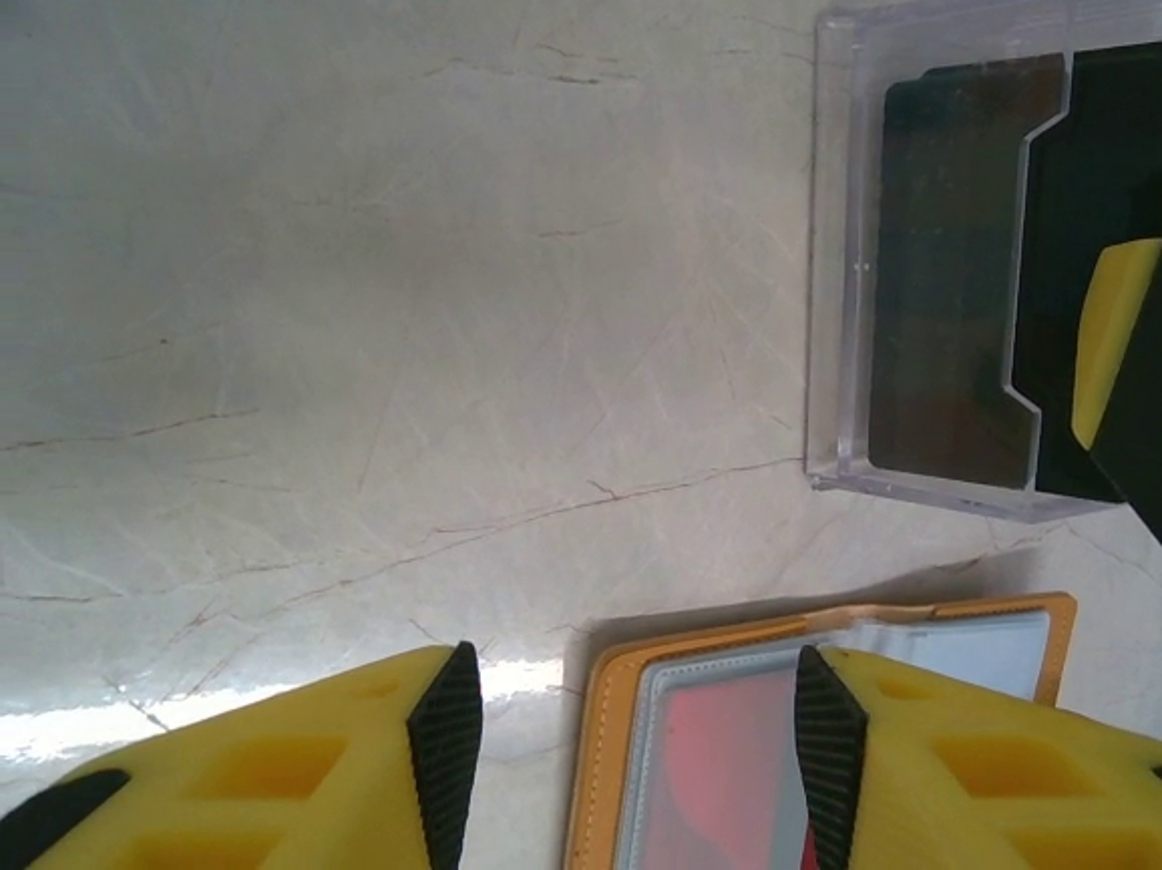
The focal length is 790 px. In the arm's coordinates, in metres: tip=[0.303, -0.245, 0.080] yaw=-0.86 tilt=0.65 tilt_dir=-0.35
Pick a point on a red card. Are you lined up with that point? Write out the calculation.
Red card: at (724, 772)
Where the gripper would land, going straight down: (450, 541)
Gap right in the picture ≈ 0.057 m
Gap up in the picture ≈ -0.062 m
Picture right, in the arm's axes = (cos(yaw), sin(yaw)) = (cos(-0.86), sin(-0.86)) = (0.652, -0.758)
Picture up, in the arm's axes = (-sin(yaw), cos(yaw)) = (0.758, 0.652)
Move = gap right · picture right + gap up · picture up = 0.057 · (0.652, -0.758) + (-0.062) · (0.758, 0.652) = (-0.010, -0.084) m
Goal = tip + move = (0.303, -0.245) + (-0.010, -0.084) = (0.293, -0.329) m
Distance to move = √((-0.010)² + (-0.084)²) = 0.085 m
Lined up (within 0.02 m)? 0.085 ≥ 0.02, so no
